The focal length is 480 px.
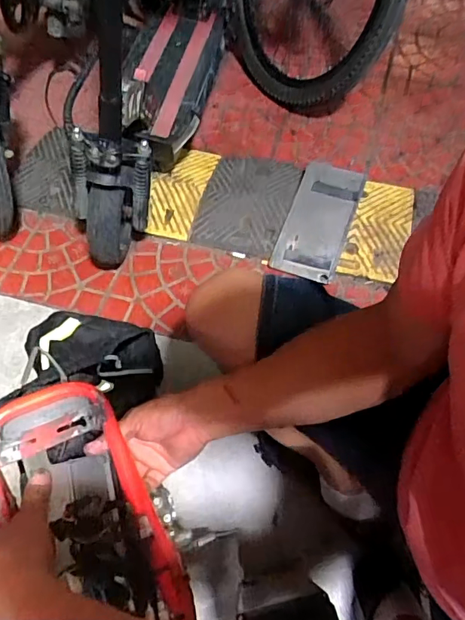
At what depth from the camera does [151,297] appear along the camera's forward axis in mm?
1047

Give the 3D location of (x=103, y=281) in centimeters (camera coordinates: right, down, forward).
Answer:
(-29.2, -6.5, 107.6)

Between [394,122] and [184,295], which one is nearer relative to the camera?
[184,295]

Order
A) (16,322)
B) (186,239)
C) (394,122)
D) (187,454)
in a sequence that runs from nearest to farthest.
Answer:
1. (187,454)
2. (16,322)
3. (186,239)
4. (394,122)

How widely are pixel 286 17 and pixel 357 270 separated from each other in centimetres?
81.7

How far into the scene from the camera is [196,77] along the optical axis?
3.694 ft

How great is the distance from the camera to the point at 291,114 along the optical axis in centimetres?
138.3

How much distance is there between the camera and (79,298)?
1.052 m

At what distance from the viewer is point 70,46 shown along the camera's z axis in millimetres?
1401

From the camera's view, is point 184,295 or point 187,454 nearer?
point 187,454

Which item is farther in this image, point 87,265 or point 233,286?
point 87,265

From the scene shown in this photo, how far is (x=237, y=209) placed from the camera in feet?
3.808

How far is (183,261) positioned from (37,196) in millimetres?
432

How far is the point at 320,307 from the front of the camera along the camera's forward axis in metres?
0.613

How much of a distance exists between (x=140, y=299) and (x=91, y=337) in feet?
0.759

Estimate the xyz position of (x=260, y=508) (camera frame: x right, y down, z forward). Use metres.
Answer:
(0.050, 0.351, 0.846)

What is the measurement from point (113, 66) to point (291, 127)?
64.3 centimetres

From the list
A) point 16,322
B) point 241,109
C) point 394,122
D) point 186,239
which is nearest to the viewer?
point 16,322

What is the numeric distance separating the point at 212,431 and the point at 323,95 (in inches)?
40.41

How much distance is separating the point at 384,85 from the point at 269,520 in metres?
1.249

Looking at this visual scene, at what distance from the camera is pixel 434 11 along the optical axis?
1.654 m

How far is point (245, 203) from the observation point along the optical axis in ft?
3.835

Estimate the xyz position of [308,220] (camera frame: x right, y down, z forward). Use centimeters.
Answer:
(17.9, -20.9, 111.8)
